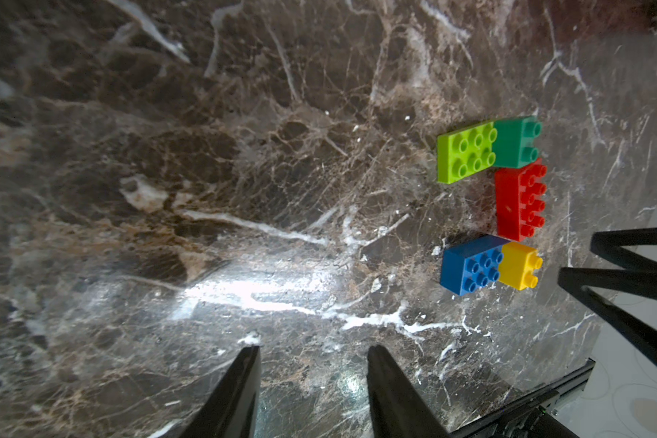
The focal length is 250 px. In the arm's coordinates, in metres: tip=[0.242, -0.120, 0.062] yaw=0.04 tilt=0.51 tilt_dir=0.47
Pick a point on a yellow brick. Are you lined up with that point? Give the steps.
Yellow brick: at (521, 262)
Where the gripper would land: (270, 288)
Gap right in the picture ≈ 0.201 m
Gap up in the picture ≈ -0.012 m, ignoring height (the point only appears above the landing spot because of the viewpoint)
Picture right, in the arm's axes = (cos(yaw), sin(yaw)) = (cos(0.04), sin(0.04)) = (0.999, 0.040)
Picture up, in the arm's axes = (-sin(yaw), cos(yaw)) = (-0.040, 0.999)
Move = gap right × picture right + gap up × picture up = 0.201 × (0.999, 0.040) + (-0.012) × (-0.040, 0.999) = (0.201, -0.004) m
New position = tip + move = (0.242, -0.120) + (0.201, -0.004) = (0.443, -0.124) m
Length of the move = √(0.201² + (-0.004)²) = 0.201 m
Lined up (within 0.02 m)? 0.201 ≥ 0.02, so no
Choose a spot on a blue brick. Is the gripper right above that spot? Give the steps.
Blue brick: at (470, 260)
Where the gripper would land: (270, 288)
Gap right in the picture ≈ 0.158 m
Gap up in the picture ≈ -0.008 m, ignoring height (the point only appears above the landing spot because of the viewpoint)
Picture right, in the arm's axes = (cos(yaw), sin(yaw)) = (cos(0.04), sin(0.04)) = (0.999, 0.040)
Picture up, in the arm's axes = (-sin(yaw), cos(yaw)) = (-0.040, 0.999)
Move = gap right × picture right + gap up × picture up = 0.158 × (0.999, 0.040) + (-0.008) × (-0.040, 0.999) = (0.158, -0.002) m
New position = tip + move = (0.242, -0.120) + (0.158, -0.002) = (0.400, -0.122) m
Length of the move = √(0.158² + (-0.002)²) = 0.158 m
Lined up (within 0.02 m)? 0.158 ≥ 0.02, so no
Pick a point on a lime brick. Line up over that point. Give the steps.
Lime brick: at (465, 154)
Where the gripper would land: (270, 288)
Gap right in the picture ≈ 0.144 m
Gap up in the picture ≈ 0.069 m
Picture right, in the arm's axes = (cos(yaw), sin(yaw)) = (cos(0.04), sin(0.04)) = (0.999, 0.040)
Picture up, in the arm's axes = (-sin(yaw), cos(yaw)) = (-0.040, 0.999)
Move = gap right × picture right + gap up × picture up = 0.144 × (0.999, 0.040) + 0.069 × (-0.040, 0.999) = (0.141, 0.075) m
New position = tip + move = (0.242, -0.120) + (0.141, 0.075) = (0.383, -0.045) m
Length of the move = √(0.141² + 0.075²) = 0.160 m
Lined up before the move (within 0.02 m)? 0.160 ≥ 0.02, so no
